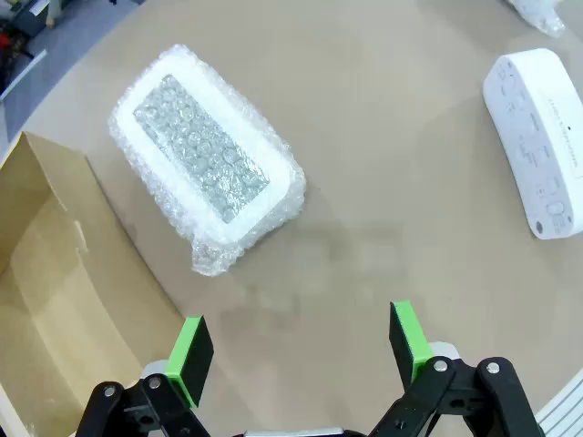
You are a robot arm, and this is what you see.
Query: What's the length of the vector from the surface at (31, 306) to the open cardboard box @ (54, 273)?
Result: Around 6.3 cm, point to point.
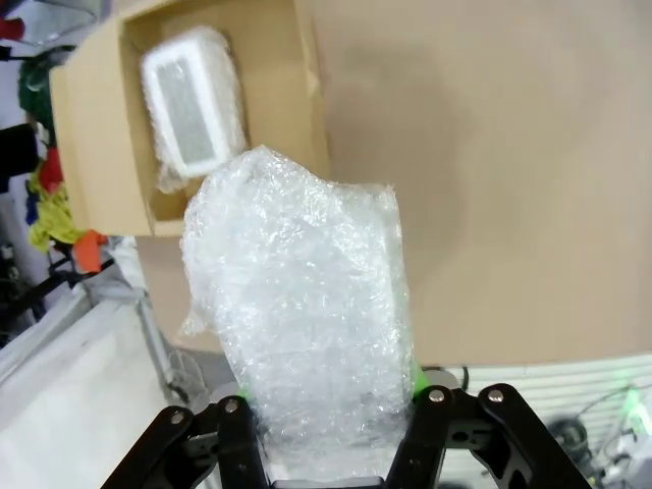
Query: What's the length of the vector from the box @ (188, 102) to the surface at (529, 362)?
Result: Around 52.6 cm, point to point.
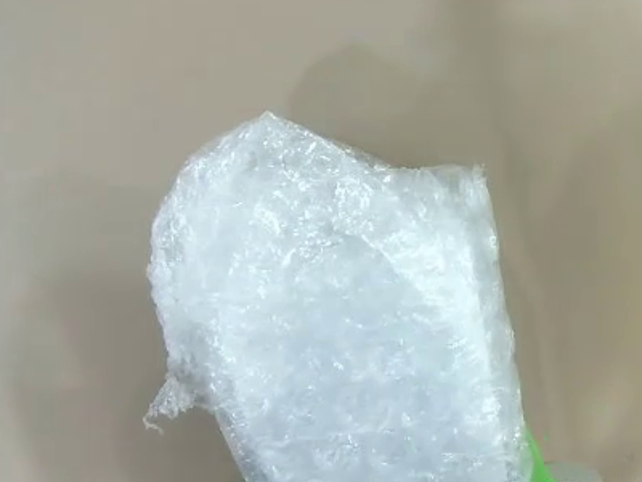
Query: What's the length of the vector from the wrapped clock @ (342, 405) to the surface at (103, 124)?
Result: Around 11.5 cm, point to point.
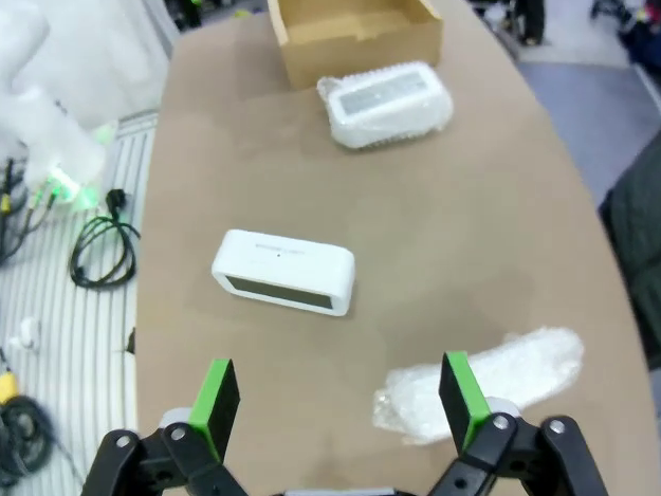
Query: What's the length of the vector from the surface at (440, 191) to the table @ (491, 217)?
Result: Around 6.9 cm, point to point.
